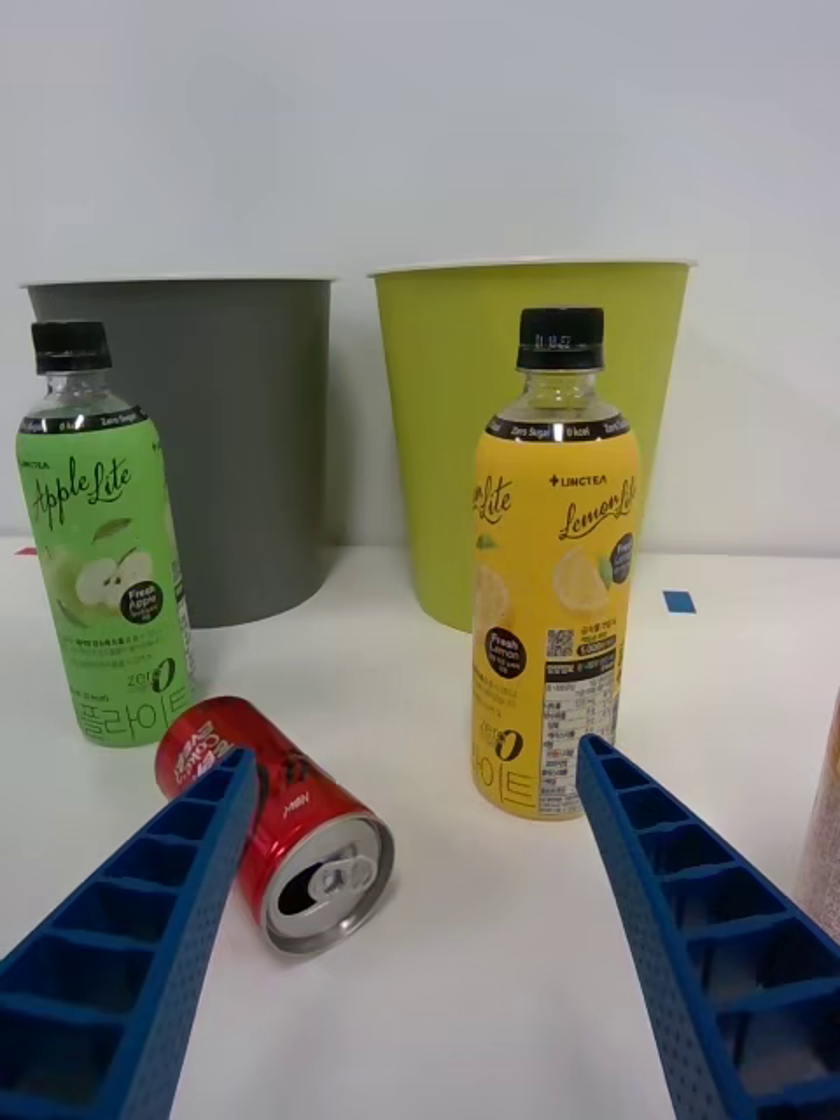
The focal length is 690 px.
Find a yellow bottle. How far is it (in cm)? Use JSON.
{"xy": [552, 578], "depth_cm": 25.2}
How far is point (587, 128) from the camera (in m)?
0.487
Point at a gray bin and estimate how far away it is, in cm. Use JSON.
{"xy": [217, 440], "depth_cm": 43.0}
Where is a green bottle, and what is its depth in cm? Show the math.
Position in the image: (104, 560)
Edge pixels: (59, 321), (152, 742)
Apparent size = √((152 − 59)² + (742 − 321)²) = 431 px
Real size ≈ 20.4 cm
Distance = focal length × real size / apparent size = 690 × 20.4 / 431 = 32.7 cm
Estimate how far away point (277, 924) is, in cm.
22.5
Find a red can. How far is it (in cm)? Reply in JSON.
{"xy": [282, 823], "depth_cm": 22.5}
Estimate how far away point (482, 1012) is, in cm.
21.7
